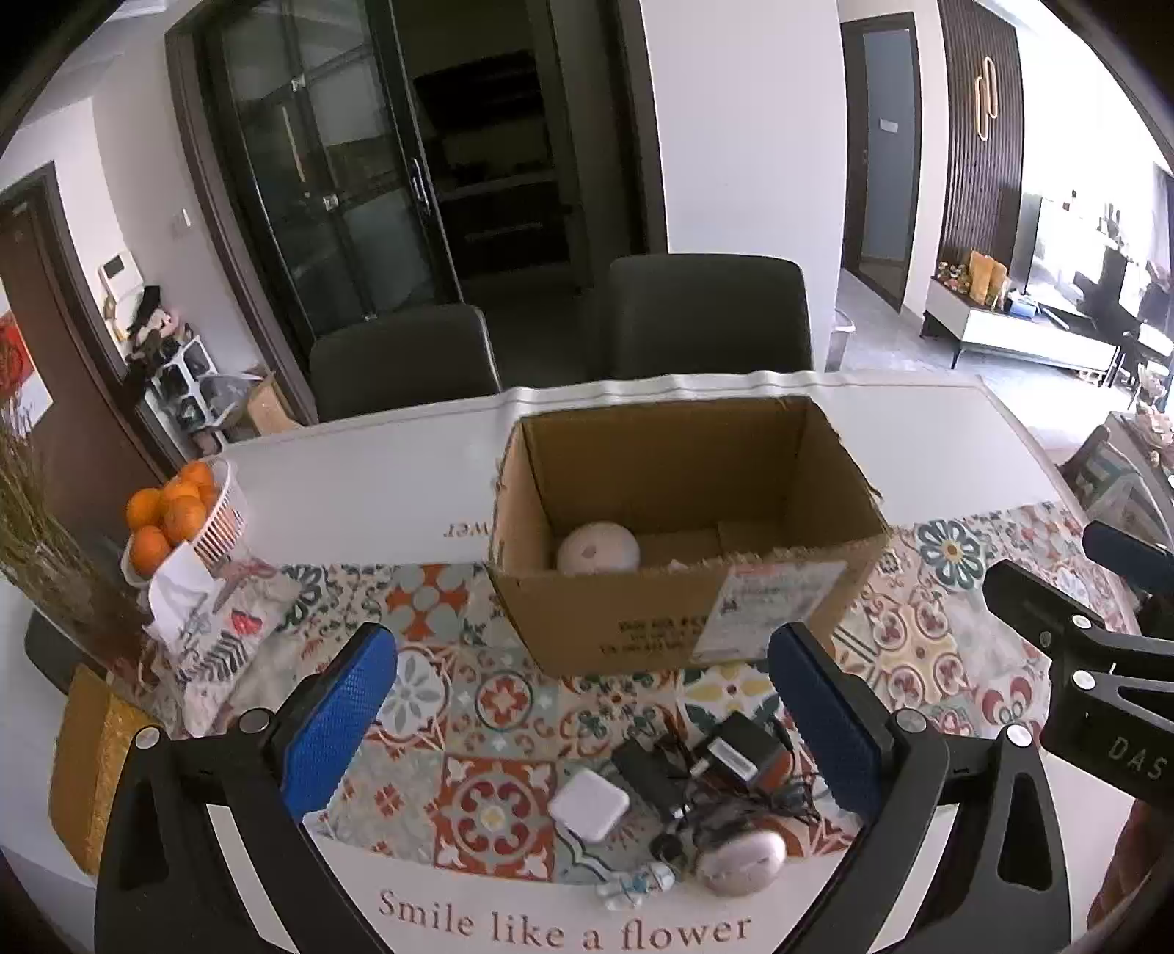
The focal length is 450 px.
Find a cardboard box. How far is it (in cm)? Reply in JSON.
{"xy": [748, 492], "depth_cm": 38.8}
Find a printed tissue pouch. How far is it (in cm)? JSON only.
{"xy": [226, 630], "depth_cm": 35.2}
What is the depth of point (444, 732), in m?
0.327
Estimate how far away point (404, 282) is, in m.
1.424
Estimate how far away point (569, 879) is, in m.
0.236
